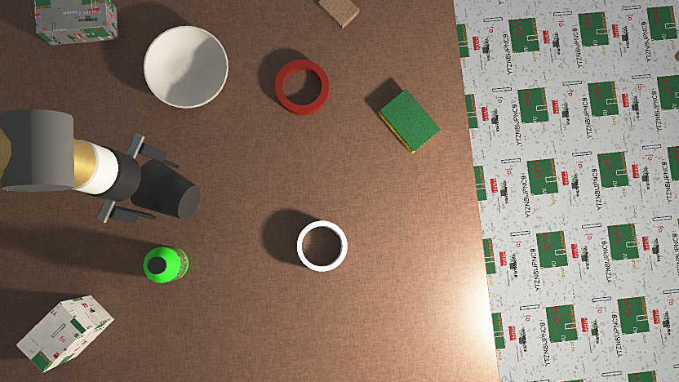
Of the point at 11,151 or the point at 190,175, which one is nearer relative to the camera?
the point at 11,151

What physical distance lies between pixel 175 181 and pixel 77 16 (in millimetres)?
405

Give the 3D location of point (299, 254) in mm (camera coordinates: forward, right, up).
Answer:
(1188, -75, -117)

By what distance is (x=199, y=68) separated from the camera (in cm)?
125.3

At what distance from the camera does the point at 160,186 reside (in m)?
1.016

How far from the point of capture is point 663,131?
2116 millimetres

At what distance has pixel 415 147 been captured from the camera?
1.239m

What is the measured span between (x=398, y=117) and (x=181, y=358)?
0.616 metres

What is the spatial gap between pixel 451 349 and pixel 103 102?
82.3cm

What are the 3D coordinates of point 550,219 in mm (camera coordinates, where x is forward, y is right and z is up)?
(2067, 674, -90)

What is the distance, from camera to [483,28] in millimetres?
2111

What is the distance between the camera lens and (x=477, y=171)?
2067 millimetres

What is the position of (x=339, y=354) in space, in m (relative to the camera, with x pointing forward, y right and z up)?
(1.224, 0.001, -0.311)

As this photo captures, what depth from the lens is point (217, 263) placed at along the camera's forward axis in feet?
4.019

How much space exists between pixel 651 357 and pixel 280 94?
153.9 centimetres

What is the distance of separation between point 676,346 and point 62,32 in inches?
77.50

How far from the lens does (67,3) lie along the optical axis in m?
1.178

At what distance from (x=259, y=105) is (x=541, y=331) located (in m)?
1.265

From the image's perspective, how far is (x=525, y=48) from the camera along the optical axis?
211.3 cm
